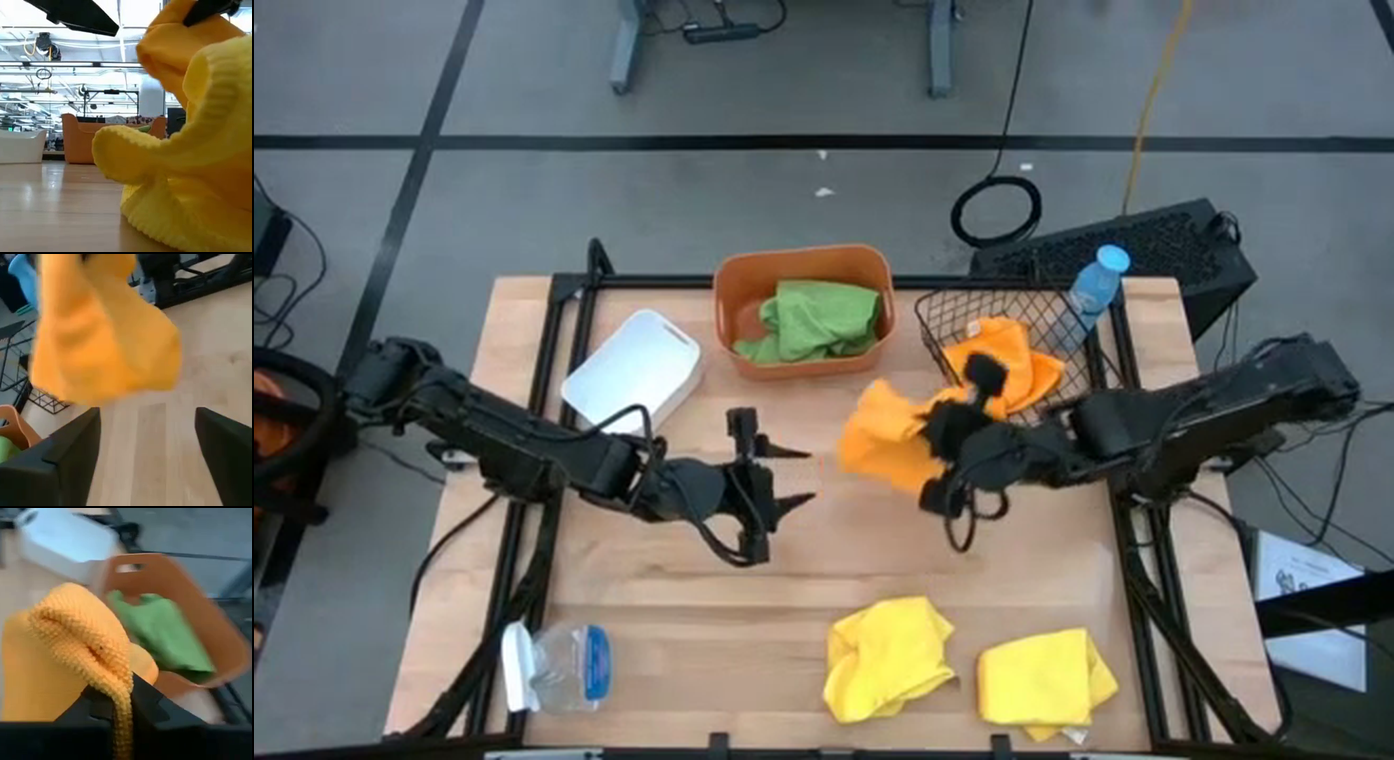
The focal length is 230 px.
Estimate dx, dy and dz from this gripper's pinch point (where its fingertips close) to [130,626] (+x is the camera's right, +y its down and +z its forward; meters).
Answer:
(0.011, -0.032, 0.289)

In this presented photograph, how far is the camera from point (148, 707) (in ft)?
0.223

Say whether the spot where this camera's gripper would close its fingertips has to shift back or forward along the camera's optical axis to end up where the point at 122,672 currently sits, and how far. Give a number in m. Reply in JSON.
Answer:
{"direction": "back", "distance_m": 0.027}

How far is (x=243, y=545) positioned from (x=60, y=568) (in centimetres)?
366.9

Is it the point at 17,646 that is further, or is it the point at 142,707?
the point at 17,646

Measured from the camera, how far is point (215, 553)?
2.983 meters

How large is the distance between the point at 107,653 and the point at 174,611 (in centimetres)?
35.8

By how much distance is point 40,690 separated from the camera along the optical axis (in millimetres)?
108

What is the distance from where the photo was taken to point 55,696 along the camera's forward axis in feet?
0.342

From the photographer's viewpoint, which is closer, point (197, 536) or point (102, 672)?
point (102, 672)

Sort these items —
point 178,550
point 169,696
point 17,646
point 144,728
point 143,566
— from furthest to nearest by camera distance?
point 178,550 > point 143,566 > point 169,696 > point 17,646 > point 144,728

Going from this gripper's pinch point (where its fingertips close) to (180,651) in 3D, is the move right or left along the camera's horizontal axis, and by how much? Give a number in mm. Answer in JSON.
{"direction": "right", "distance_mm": 88}

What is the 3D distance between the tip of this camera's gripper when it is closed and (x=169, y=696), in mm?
292

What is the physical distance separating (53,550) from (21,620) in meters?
0.379

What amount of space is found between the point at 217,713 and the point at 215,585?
2.280 m

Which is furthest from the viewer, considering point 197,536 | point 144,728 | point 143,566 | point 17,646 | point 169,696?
point 197,536

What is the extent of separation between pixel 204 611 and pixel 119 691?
422 mm

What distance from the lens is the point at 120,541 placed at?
0.660 metres

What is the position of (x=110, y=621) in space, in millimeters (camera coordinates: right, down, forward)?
(-7, -5, 92)

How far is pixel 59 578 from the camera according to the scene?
1.593 feet

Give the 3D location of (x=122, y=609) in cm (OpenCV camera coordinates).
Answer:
(-0.7, -4.5, 41.3)

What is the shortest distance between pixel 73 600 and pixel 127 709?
4.5 cm

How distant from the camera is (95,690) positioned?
76 mm

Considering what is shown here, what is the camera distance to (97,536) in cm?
51.9

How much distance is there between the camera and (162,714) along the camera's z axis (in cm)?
6.4

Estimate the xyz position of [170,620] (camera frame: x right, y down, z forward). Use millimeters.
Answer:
(75, -22, 405)

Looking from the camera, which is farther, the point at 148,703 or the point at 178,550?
the point at 178,550
